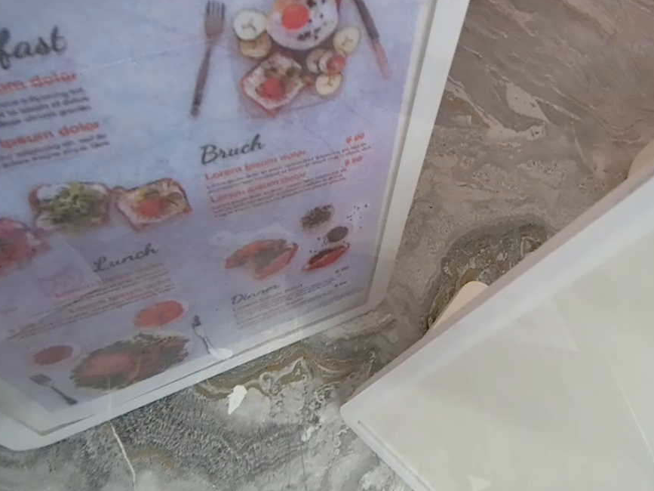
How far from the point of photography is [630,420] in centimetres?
12.3

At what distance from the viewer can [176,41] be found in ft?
0.37

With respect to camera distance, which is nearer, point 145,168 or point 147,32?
point 147,32

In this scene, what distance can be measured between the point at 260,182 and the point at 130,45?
0.05 m

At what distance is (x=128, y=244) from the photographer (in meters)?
0.16

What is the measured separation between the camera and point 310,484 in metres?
0.25

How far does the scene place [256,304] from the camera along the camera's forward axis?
0.22m

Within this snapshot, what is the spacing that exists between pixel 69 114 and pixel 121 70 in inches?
0.57

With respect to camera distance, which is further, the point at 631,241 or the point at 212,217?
the point at 212,217

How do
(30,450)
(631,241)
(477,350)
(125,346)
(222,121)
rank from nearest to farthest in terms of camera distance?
1. (631,241)
2. (222,121)
3. (477,350)
4. (125,346)
5. (30,450)

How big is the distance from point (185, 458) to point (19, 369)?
0.285ft

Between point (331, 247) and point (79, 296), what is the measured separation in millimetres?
82

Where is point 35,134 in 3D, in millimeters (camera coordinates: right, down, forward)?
(-58, -21, 120)

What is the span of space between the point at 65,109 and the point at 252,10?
0.04m

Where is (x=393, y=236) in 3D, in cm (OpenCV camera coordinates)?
(3.0, -0.3, 21.6)

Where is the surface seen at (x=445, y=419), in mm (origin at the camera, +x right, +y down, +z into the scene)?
(48, 65, 196)

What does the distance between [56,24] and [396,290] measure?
0.21 metres

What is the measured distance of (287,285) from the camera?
214mm

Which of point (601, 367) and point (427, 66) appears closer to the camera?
point (601, 367)

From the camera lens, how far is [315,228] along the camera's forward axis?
18.8 centimetres

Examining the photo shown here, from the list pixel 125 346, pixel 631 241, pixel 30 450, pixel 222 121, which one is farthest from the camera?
pixel 30 450

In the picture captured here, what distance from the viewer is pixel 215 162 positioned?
0.476ft

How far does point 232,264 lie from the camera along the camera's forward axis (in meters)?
0.19
